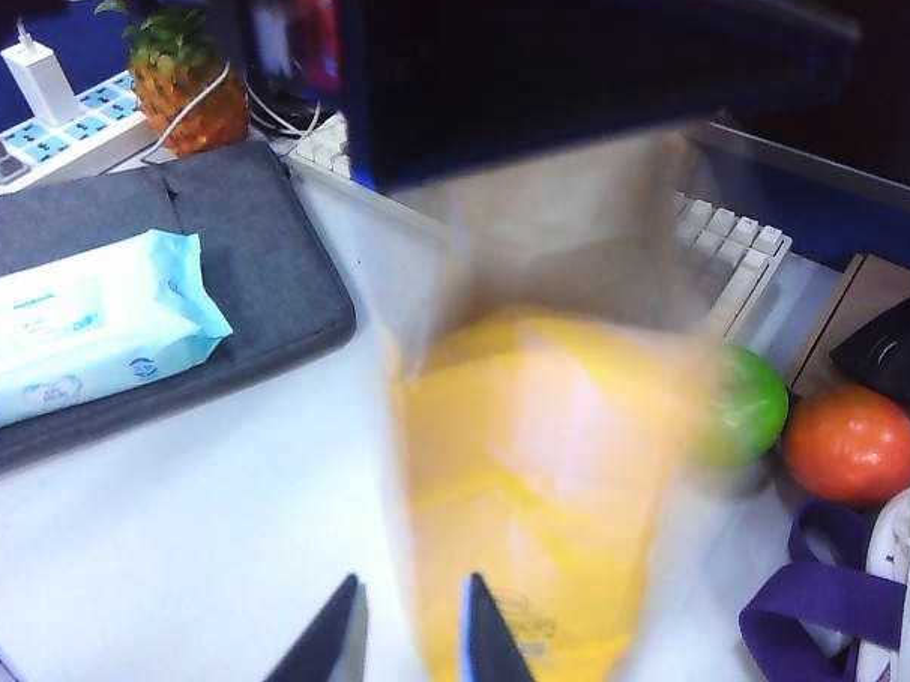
If we want the gripper closer to the green fruit at pixel column 747, row 403, do we nudge it right or left? Format: JSON

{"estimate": "right"}

Right or left? Which way must the orange fruit at pixel column 853, row 440 be moved for it to appear horizontally centred in the photo? Format: JSON

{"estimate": "left"}

